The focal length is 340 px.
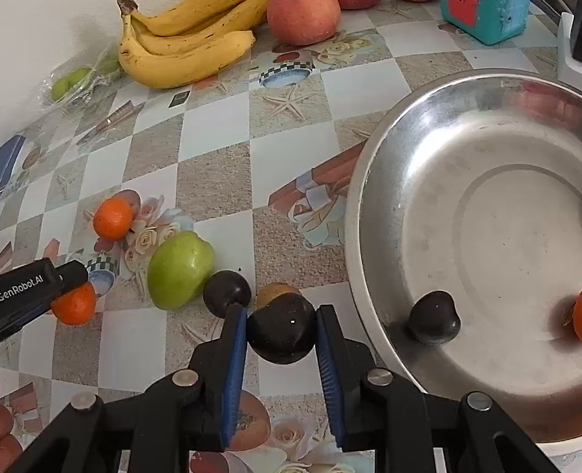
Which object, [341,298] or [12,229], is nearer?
[341,298]

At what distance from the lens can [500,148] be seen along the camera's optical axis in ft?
0.630

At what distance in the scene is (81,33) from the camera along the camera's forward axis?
362 millimetres

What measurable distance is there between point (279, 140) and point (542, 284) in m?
0.208

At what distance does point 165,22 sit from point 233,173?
22.9 cm

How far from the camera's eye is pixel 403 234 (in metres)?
0.189

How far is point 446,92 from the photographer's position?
18.8cm

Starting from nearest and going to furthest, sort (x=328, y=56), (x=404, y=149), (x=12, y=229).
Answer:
1. (x=404, y=149)
2. (x=328, y=56)
3. (x=12, y=229)

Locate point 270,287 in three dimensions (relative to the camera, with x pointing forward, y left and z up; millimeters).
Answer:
(181, 11, -28)

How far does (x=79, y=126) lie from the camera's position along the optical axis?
1.245ft

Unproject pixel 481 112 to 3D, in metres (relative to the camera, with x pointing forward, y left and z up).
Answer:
(0.194, -0.134, 0.085)

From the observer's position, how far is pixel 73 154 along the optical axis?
339mm

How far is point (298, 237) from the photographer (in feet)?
0.692

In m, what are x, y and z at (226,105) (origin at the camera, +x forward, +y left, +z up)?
(0.282, 0.058, 0.118)

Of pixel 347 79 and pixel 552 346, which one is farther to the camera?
pixel 347 79

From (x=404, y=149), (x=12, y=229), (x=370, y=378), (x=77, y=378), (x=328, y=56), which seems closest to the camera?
(x=370, y=378)

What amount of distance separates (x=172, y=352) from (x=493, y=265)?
20.8cm

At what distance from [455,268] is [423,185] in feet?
0.184

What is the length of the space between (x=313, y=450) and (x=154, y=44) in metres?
0.419

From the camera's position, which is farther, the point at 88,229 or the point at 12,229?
the point at 12,229

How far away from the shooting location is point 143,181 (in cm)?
27.7

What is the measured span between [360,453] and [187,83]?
36.8 cm

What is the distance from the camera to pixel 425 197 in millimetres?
195
